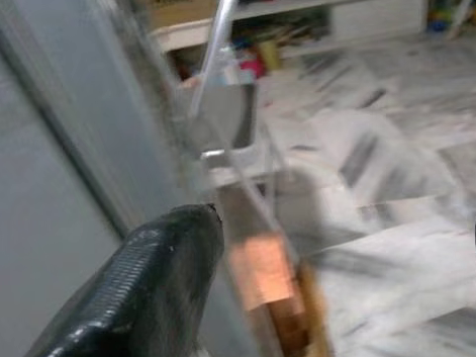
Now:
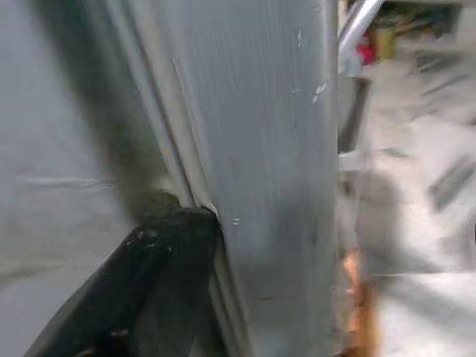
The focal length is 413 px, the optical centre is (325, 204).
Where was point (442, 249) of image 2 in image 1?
[362, 217]
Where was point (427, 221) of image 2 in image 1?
[344, 197]
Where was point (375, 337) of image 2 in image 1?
[320, 305]
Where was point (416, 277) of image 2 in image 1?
[345, 246]
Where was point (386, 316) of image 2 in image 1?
[326, 284]
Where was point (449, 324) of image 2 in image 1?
[380, 275]
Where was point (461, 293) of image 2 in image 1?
[385, 248]
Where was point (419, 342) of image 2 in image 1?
[359, 298]
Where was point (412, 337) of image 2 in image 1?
[352, 295]
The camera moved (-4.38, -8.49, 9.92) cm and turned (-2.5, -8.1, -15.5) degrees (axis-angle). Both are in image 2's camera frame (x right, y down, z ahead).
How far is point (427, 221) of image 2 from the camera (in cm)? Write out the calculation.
Same point in image 1: (344, 197)
Lens distortion: small
Corrected for the turn = (344, 197) rotated by (2.5, 8.1, 15.5) degrees = (406, 192)
Disparity in y = 192 - 221 = -29 px
Pixels from centre = 192 - 204 = -12 px
Depth = (focal length * move down - pixels from centre * move ahead) / disparity = (413 * (-8.49) - (-12) * 9.92) / (-29) = (-3506.37 - (-119.04)) / (-29) = -3387.33 / (-29) = 116.8 cm
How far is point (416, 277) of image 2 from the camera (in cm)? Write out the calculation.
Same point in image 1: (345, 246)
Lens distortion: small
Corrected for the turn = (345, 246) rotated by (2.5, 8.1, 15.5) degrees = (394, 240)
Disparity in y = 240 - 277 = -37 px
Pixels from centre = 240 - 204 = 36 px
Depth = (focal length * move down - pixels from centre * move ahead) / disparity = (413 * (-8.49) - 36 * 9.92) / (-37) = (-3506.37 - 357.12) / (-37) = -3863.49 / (-37) = 104.4 cm
